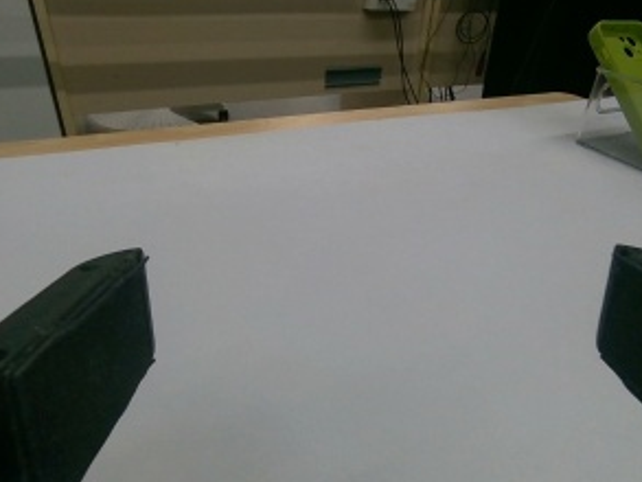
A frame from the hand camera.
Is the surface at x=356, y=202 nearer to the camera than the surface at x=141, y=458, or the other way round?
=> surface at x=141, y=458
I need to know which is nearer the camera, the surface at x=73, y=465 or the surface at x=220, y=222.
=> surface at x=73, y=465
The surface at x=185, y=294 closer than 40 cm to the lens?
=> yep
